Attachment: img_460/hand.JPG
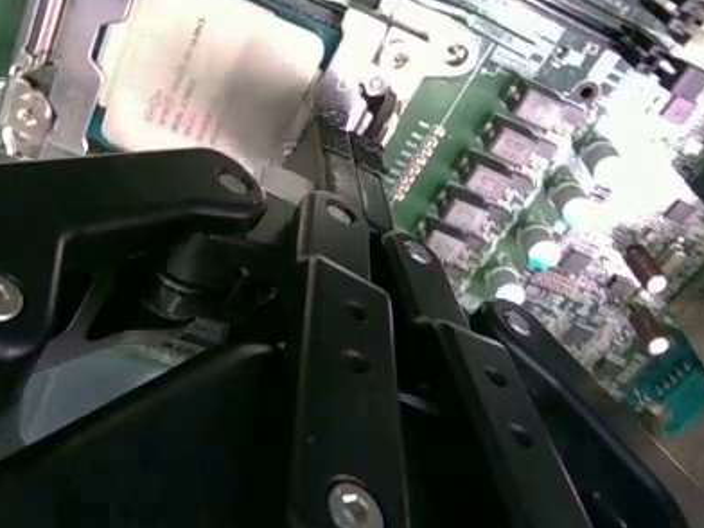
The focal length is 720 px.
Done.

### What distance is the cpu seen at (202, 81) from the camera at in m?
Roughly 0.149 meters from the viewpoint.

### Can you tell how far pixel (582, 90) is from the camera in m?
Roughly 0.165 meters from the viewpoint.

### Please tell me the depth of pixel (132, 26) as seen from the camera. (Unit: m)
Around 0.141 meters.

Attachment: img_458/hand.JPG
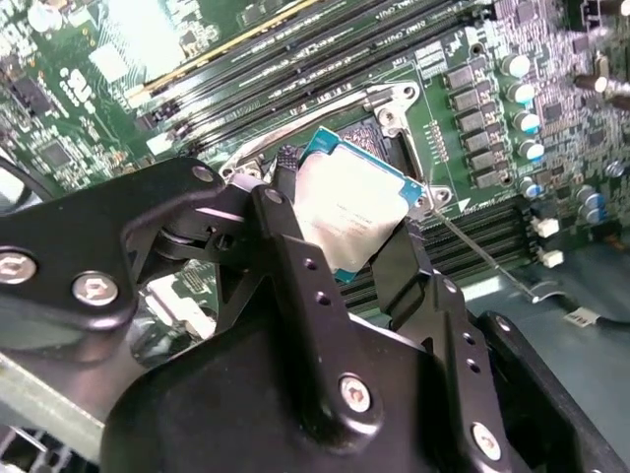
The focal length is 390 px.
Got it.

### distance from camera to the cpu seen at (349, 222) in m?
It's 0.145 meters away.

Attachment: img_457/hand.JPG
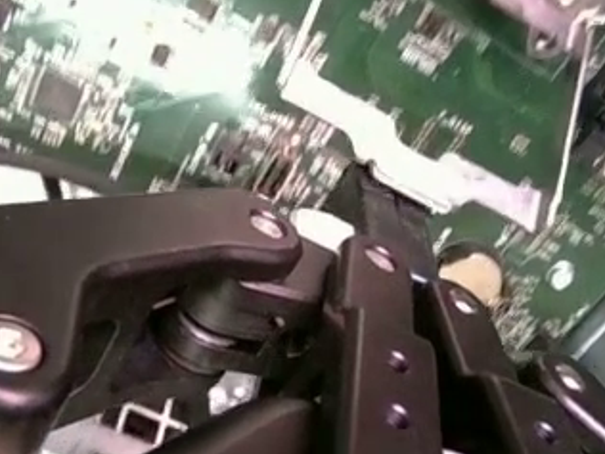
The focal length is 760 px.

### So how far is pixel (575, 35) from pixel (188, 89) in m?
approx 0.097 meters

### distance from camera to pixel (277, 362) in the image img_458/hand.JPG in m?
Close to 0.069 meters.

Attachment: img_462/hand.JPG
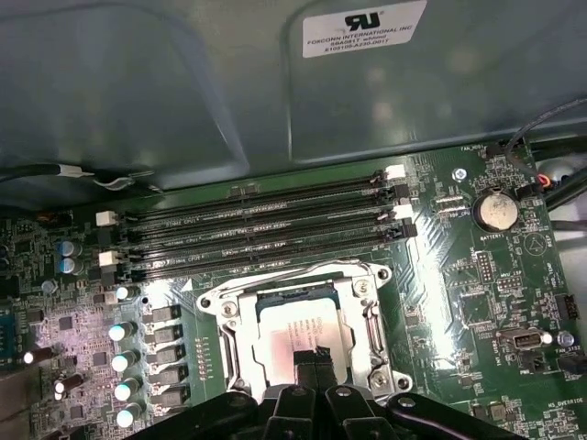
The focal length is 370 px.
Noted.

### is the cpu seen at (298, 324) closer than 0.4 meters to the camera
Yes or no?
Yes

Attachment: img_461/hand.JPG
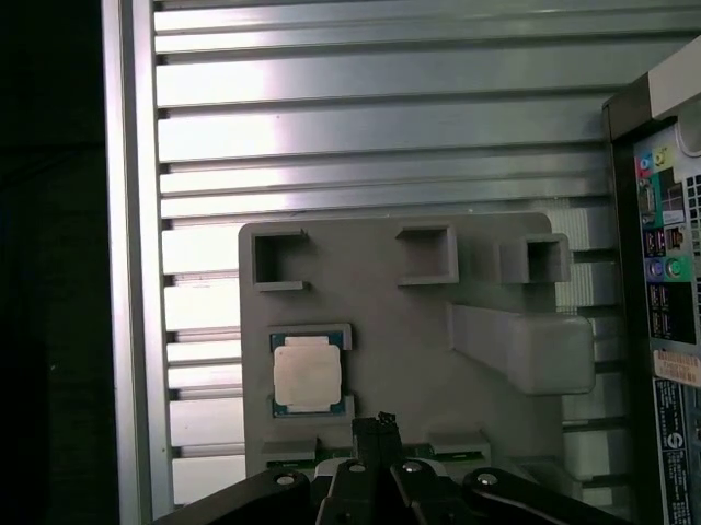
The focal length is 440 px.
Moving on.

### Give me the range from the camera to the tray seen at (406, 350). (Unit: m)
It's roughly 0.298 meters from the lens.

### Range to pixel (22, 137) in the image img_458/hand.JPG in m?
0.188 meters from the camera.

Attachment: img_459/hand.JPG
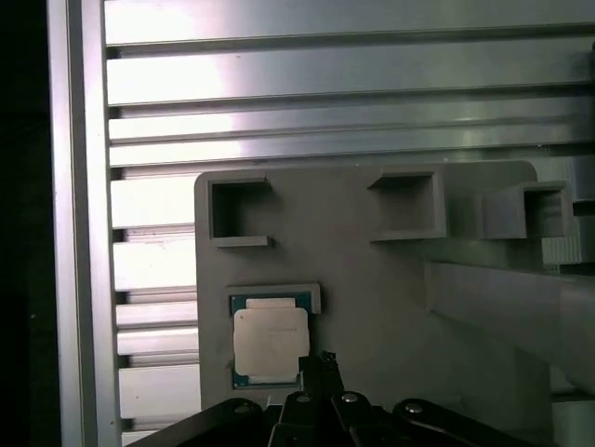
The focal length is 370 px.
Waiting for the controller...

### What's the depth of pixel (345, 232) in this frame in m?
The depth is 0.230 meters.

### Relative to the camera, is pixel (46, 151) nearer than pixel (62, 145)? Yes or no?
No

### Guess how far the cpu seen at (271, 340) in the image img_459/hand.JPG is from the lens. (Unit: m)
That's 0.212 meters.

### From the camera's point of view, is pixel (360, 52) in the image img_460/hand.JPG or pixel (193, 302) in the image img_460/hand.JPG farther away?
I think pixel (360, 52) in the image img_460/hand.JPG.

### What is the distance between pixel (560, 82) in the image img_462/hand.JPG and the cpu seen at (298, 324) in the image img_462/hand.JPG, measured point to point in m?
About 0.154 meters, straight-line.

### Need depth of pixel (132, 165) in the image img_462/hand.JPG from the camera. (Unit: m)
I'd estimate 0.167 meters.

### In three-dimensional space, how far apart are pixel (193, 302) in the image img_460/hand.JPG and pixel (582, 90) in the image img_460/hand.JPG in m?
Estimated: 0.107 meters.

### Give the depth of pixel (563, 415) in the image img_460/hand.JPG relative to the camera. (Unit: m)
0.110 meters, roughly.

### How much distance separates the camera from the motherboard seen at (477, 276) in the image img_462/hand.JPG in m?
I'd say 0.192 meters.

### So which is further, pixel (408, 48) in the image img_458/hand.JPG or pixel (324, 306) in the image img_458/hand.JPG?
Pixel (408, 48) in the image img_458/hand.JPG is further away.

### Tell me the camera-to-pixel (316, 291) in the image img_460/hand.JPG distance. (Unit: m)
It's 0.091 meters away.

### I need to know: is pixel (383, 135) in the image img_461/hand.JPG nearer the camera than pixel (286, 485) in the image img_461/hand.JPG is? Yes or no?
No

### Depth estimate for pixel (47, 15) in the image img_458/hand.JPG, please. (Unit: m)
I'd estimate 0.161 meters.

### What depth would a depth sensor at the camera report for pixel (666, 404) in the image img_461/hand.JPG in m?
About 0.284 meters from the camera.

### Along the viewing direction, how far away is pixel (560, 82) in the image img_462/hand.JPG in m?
Somewhere near 0.144 meters.

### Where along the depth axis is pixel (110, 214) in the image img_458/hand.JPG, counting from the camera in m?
The camera is 0.076 meters from pixel (110, 214) in the image img_458/hand.JPG.

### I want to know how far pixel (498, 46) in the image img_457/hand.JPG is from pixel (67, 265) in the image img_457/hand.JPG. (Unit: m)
My estimate is 0.137 meters.

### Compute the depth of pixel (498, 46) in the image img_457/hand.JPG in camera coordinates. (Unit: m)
I'd estimate 0.189 meters.

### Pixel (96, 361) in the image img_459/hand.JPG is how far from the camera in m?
0.231 meters from the camera.

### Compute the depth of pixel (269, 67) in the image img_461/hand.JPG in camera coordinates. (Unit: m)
Roughly 0.310 meters.

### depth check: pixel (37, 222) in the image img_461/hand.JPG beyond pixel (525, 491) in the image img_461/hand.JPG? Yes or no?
Yes

